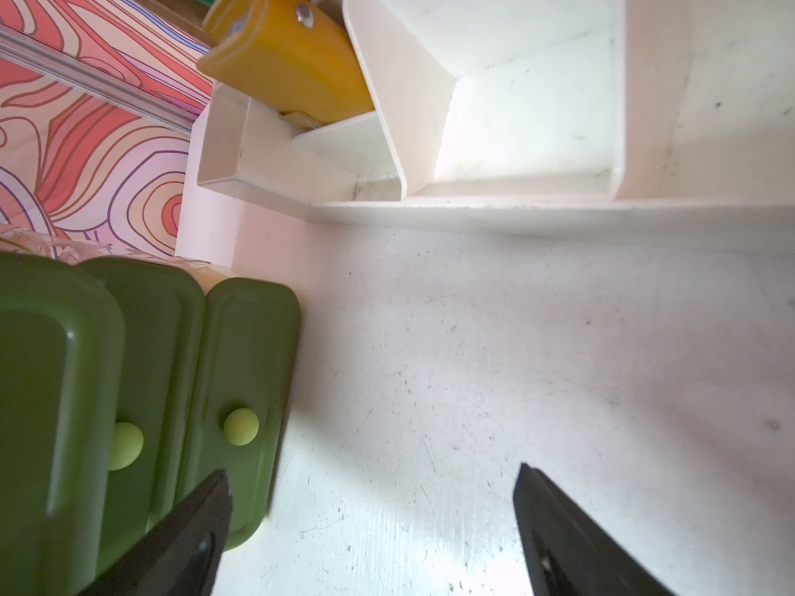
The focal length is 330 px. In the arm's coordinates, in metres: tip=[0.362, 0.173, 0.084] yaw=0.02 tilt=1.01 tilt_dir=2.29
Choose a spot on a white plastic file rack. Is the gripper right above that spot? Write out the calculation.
White plastic file rack: at (511, 129)
Where the gripper would land: (504, 454)
Offset right in the picture ~ 0.028 m
Offset up in the picture ~ 0.118 m
Picture right, in the arm's axes = (cos(yaw), sin(yaw)) = (cos(0.02), sin(0.02)) = (1.000, 0.020)
Picture up, in the arm's axes = (-sin(yaw), cos(yaw)) = (-0.020, 1.000)
Move = offset right * picture right + offset up * picture up = 0.028 * (1.000, 0.020) + 0.118 * (-0.020, 1.000) = (0.026, 0.119) m
New position = tip + move = (0.362, 0.173) + (0.026, 0.119) = (0.388, 0.292) m
Distance to move = sqrt(0.026**2 + 0.119**2) = 0.122 m
Lined up (within 0.02 m)? 0.122 >= 0.02, so no
